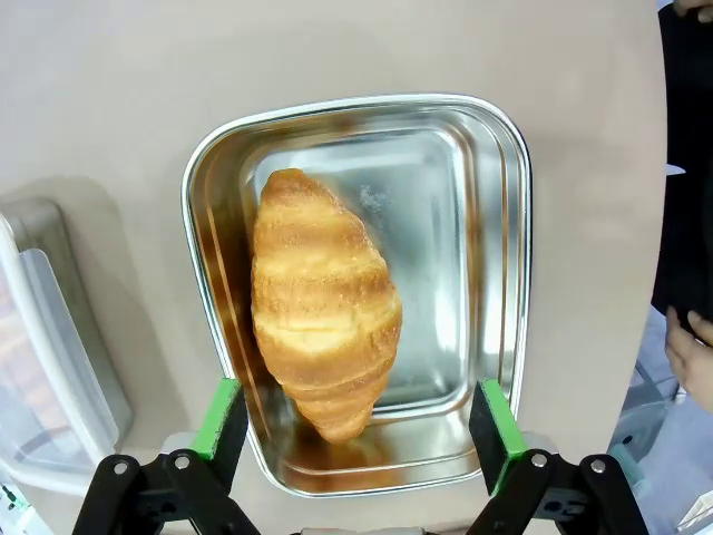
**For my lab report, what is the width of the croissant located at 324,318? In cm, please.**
7 centimeters.

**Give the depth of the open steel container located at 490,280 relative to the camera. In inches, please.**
7 inches.

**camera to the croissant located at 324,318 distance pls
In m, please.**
0.16 meters.

